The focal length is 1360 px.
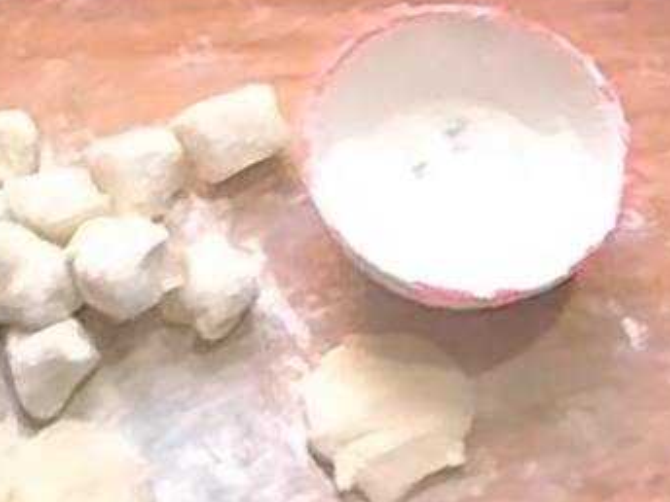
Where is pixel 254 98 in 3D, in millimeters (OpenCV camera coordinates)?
(-31, -59, 523)

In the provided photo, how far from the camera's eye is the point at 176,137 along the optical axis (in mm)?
519

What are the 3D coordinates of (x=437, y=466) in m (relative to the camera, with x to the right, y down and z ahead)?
(0.035, 0.075, 0.487)

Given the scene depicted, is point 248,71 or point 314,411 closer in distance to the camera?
point 314,411

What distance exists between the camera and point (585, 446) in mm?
499

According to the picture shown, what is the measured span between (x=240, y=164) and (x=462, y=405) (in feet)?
0.40

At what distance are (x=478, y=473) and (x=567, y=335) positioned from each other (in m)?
0.07

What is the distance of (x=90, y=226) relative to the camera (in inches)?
19.24

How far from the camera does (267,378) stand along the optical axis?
505mm

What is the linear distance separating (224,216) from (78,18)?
0.11m

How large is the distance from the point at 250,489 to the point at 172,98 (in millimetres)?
160

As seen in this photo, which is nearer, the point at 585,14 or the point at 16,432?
the point at 16,432

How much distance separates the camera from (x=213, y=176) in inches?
20.31

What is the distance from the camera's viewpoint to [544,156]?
1.700 ft

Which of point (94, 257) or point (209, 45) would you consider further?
point (209, 45)

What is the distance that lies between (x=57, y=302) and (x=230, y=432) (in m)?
0.08

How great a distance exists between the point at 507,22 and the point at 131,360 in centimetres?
18.8

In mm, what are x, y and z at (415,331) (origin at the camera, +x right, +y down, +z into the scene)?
(29, 30, 509)

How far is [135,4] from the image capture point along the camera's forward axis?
1.856 feet

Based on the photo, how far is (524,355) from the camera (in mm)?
510

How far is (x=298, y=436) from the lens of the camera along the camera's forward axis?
19.49 inches
